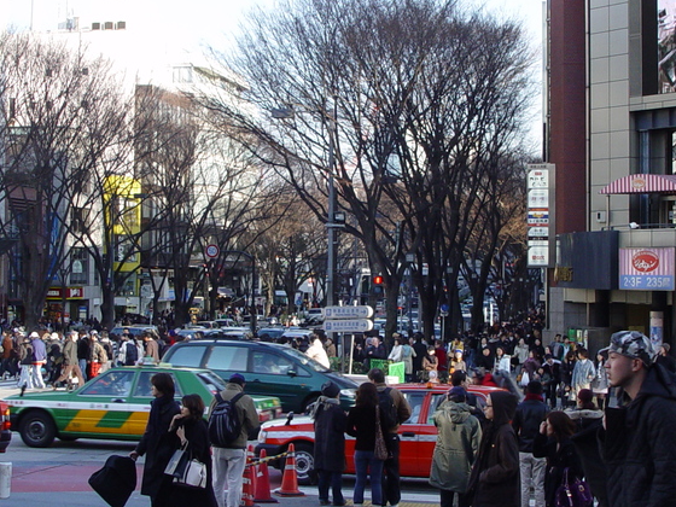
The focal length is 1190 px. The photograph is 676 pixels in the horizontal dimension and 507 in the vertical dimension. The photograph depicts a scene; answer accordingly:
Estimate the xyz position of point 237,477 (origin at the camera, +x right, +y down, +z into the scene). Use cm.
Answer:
(-108, 241, 1289)

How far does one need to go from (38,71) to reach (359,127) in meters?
13.6

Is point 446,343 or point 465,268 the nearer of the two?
point 446,343

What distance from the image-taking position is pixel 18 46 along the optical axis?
136 ft

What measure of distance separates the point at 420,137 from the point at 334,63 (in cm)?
386

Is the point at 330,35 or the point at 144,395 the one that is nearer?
the point at 144,395

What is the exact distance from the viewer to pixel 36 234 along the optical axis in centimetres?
4847

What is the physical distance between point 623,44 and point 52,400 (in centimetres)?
2560

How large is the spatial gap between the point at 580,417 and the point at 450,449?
1.76 meters

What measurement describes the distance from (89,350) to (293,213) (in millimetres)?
34885

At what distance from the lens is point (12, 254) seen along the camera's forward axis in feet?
216

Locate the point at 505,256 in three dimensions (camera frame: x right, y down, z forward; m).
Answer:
(9.72, 0.17, 68.61)

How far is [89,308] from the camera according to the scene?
263 ft

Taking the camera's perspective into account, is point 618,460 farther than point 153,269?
No

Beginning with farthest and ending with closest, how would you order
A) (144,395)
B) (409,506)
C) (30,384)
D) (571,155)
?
(571,155), (30,384), (144,395), (409,506)

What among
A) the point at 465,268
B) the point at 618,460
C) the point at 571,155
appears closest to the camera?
the point at 618,460

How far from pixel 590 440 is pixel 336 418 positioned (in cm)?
826

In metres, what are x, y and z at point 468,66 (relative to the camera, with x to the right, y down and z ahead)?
(4.09, -5.82, 36.75)

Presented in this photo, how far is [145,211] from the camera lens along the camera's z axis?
77242 mm

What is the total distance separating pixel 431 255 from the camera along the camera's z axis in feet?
132

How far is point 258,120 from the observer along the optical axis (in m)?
36.1

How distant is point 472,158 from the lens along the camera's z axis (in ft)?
138

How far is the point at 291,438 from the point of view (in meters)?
16.4
